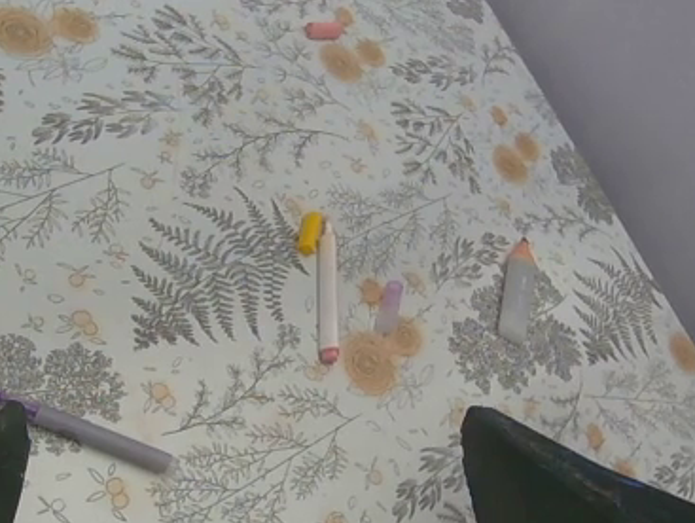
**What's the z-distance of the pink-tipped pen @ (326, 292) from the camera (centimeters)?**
I'd say 50.0 centimetres.

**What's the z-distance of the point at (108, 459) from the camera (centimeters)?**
I'd say 37.4 centimetres.

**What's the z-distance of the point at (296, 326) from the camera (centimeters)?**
I'd say 48.4 centimetres.

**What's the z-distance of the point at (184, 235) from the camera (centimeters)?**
I'd say 46.7 centimetres.

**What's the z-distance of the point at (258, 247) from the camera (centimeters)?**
I'd say 49.5 centimetres.

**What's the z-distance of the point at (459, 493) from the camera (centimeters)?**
I'd say 49.7 centimetres.

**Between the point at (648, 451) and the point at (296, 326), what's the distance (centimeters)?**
They're about 33.3 centimetres apart.

